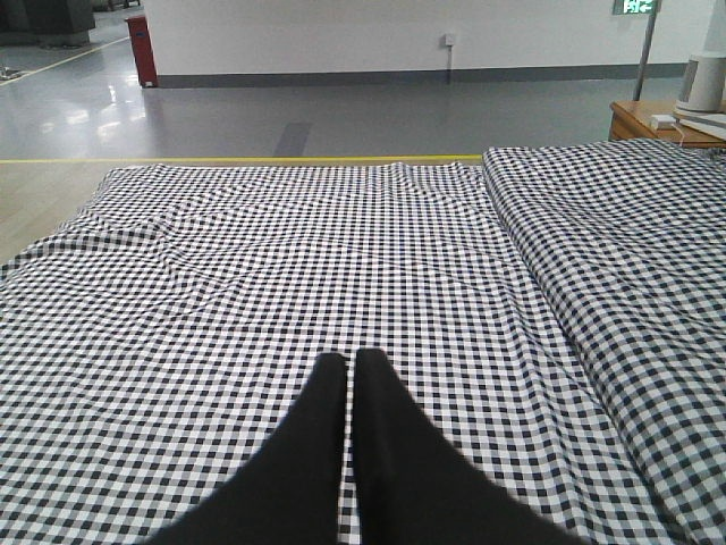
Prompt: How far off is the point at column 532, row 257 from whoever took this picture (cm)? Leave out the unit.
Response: 99.7

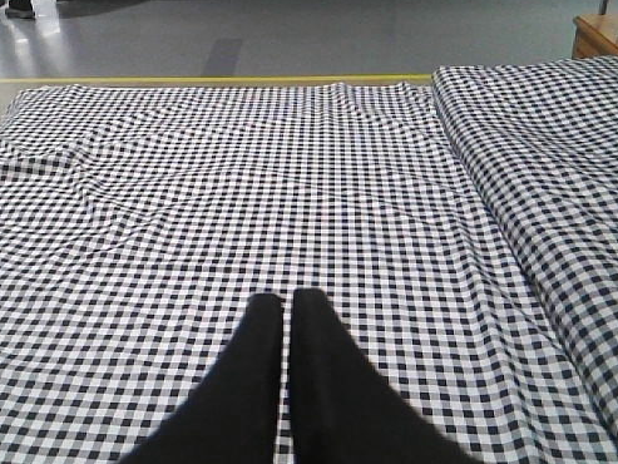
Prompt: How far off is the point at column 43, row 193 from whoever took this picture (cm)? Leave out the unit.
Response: 106.9

